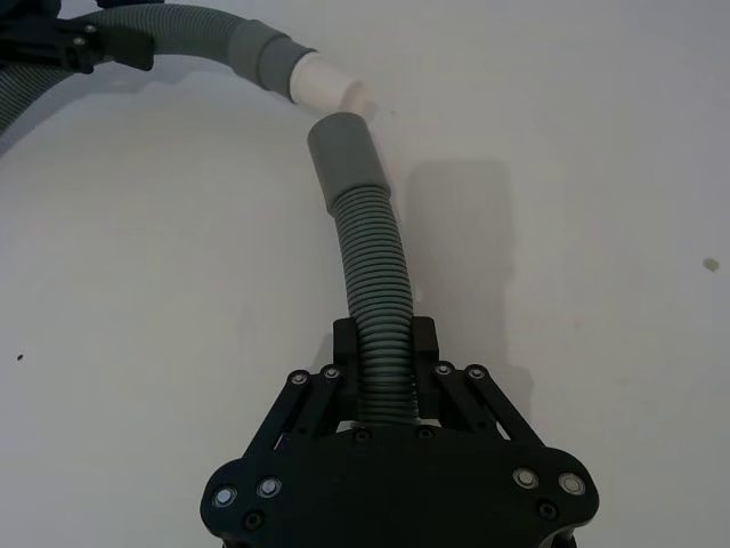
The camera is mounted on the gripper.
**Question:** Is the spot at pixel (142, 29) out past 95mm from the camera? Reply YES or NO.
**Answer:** YES

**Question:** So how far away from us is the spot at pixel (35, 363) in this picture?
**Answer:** It's about 185mm away.

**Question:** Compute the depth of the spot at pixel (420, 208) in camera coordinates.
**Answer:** The camera is 206mm from the spot at pixel (420, 208).

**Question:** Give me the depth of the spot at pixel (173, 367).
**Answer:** Estimated at 179mm.

